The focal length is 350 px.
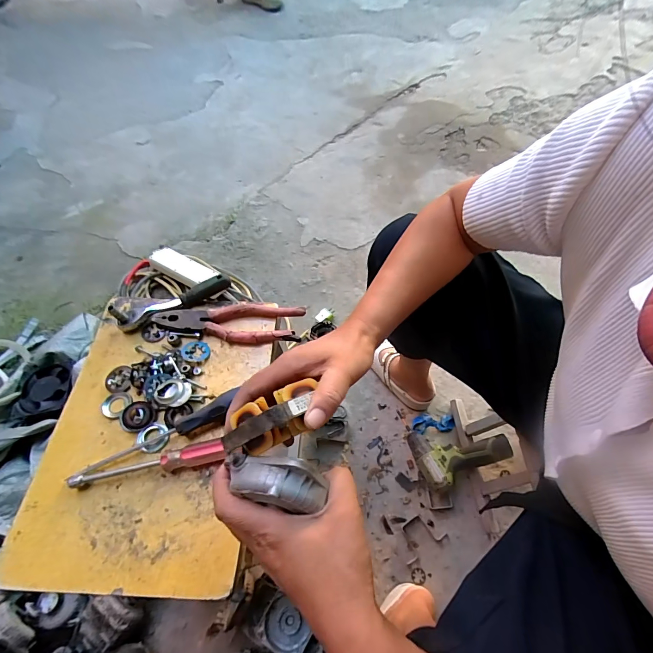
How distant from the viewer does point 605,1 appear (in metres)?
1.766

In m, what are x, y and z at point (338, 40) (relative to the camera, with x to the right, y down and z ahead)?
(0.073, -1.401, 1.793)

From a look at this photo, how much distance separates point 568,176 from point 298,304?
0.834 meters

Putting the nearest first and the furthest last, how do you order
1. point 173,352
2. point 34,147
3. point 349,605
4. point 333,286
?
point 349,605
point 173,352
point 333,286
point 34,147

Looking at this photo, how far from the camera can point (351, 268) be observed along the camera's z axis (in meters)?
1.078

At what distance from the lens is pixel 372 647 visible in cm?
20.6

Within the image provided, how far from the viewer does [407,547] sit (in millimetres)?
693

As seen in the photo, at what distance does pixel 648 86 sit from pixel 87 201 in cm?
150.8

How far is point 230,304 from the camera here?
491 mm

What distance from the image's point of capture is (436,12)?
1849mm

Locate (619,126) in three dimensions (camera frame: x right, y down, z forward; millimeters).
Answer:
(167, -113, 190)

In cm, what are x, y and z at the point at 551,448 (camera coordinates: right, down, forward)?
(22.9, 12.4, 32.7)

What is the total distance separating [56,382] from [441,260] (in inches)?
34.23

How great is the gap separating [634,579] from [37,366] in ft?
3.546

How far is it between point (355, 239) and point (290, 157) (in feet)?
1.637

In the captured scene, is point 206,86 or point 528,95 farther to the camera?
point 206,86

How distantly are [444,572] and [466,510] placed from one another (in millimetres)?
128

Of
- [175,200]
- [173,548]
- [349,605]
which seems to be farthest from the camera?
[175,200]

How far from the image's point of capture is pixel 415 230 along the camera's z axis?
38.8 centimetres

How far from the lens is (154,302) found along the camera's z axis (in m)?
0.494

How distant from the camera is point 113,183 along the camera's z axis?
4.309 ft

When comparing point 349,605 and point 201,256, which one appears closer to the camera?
point 349,605

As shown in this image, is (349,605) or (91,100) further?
(91,100)
